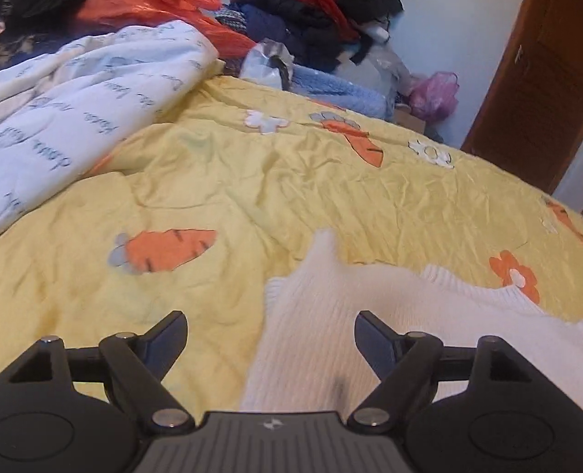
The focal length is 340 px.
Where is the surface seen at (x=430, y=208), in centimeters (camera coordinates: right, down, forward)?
(19.7, -3.9, 45.7)

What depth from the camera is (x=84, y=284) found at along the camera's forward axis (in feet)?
0.739

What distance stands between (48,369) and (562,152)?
9.864ft

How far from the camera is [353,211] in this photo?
15.50 inches

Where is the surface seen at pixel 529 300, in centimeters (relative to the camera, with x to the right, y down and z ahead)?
(29.4, 7.8, 34.4)

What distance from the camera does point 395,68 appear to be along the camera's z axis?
5.510 feet

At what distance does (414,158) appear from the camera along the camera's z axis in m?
0.569

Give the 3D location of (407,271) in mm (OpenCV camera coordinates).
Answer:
(109, 32, 309)

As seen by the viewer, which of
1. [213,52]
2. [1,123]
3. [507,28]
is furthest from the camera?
[507,28]

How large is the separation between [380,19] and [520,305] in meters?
1.879

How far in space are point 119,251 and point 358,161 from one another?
0.351 meters

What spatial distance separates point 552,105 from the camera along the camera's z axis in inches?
72.32

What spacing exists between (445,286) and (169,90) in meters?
0.409

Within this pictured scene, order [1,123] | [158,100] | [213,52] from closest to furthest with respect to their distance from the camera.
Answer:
[1,123] < [158,100] < [213,52]

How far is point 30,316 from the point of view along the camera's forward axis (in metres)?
0.188

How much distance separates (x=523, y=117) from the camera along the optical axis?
6.444 feet

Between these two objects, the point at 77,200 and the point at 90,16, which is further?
the point at 90,16

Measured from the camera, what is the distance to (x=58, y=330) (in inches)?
7.54

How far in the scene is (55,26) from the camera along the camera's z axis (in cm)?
54.5

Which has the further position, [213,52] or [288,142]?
[213,52]

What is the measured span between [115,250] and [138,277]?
1.39 inches

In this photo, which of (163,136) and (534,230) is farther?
(534,230)

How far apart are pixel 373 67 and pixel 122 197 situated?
66.99 inches
